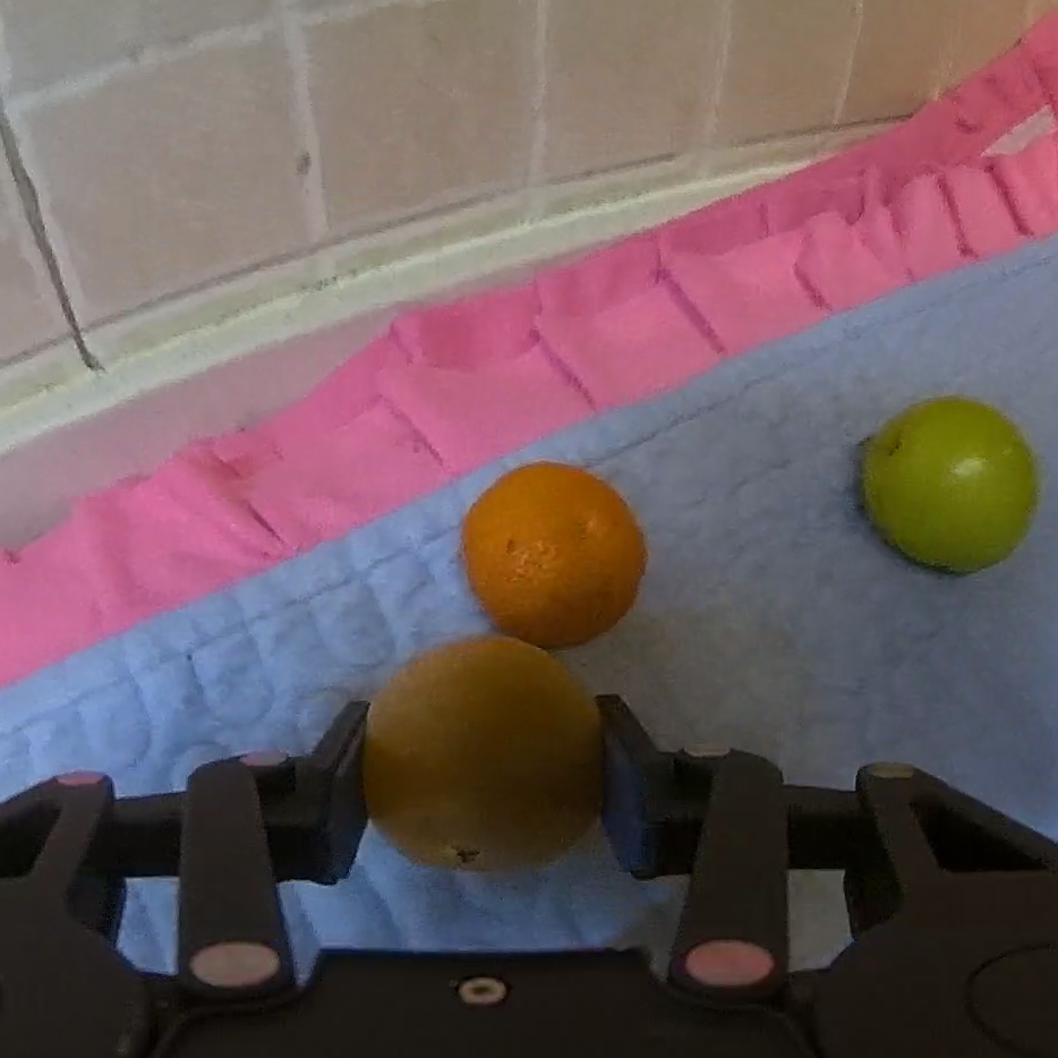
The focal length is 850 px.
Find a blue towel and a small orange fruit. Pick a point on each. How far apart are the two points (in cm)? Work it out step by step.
Blue towel: at (1046, 682), depth ≈ 18.2 cm
Small orange fruit: at (479, 739), depth ≈ 12.3 cm
Difference across the image ≈ 14.8 cm
Depth difference = 18.2 − 12.3 = 5.9 cm
Total distance = √(difference across the image² + depth difference²) = √(14.8² + 5.9²) = 15.9 cm
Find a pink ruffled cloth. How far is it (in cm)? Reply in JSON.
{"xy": [467, 381], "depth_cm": 24.5}
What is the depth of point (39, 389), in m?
0.219
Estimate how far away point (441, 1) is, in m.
0.201
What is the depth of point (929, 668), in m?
0.186
